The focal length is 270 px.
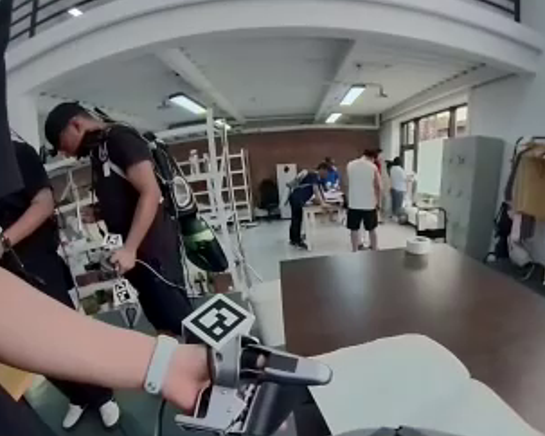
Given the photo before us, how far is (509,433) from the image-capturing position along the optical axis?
18.6 centimetres

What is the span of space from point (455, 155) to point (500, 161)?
63.3cm

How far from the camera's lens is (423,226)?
11.511 feet

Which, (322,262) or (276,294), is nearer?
(322,262)

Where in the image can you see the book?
(393,388)

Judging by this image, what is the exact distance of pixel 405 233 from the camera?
4951 millimetres

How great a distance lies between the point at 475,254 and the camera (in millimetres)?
2915

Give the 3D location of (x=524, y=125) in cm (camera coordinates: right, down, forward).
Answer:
(269.7, -133.1, 230.6)

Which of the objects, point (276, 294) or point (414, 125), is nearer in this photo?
point (276, 294)

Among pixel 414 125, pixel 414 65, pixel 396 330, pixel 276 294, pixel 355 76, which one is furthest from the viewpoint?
pixel 414 125

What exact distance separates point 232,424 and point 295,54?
4115 mm

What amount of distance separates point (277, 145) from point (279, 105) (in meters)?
0.94

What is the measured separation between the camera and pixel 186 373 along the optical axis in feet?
0.93

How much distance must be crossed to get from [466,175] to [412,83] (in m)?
2.28

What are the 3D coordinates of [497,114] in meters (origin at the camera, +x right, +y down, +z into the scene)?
(2.715, -1.602, 2.804)

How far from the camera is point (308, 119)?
6.74 m

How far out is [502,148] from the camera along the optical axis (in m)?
2.68

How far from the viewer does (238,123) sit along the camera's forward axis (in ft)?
23.15
